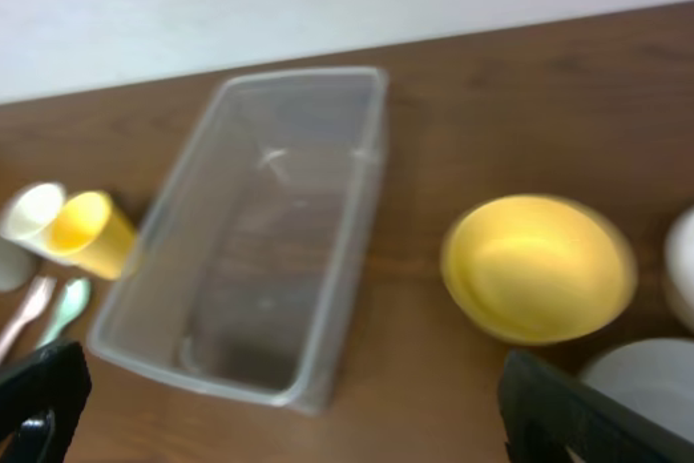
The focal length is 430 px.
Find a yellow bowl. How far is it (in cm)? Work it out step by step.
Pixel: (537, 261)
Edge pixels: (523, 196), (552, 341)
Size in the image = √((552 - 523)² + (341 - 196)²) = 148 px
Actual size ≈ 11.2 cm
Depth = focal length · actual size / size in the image = 430 · 11.2 / 148 = 32.5 cm
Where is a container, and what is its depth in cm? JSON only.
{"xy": [225, 315], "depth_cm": 42.6}
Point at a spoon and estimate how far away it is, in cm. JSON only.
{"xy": [73, 297], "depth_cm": 49.4}
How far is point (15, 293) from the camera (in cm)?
54.2
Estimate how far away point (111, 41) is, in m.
0.687
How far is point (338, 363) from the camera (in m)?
0.365
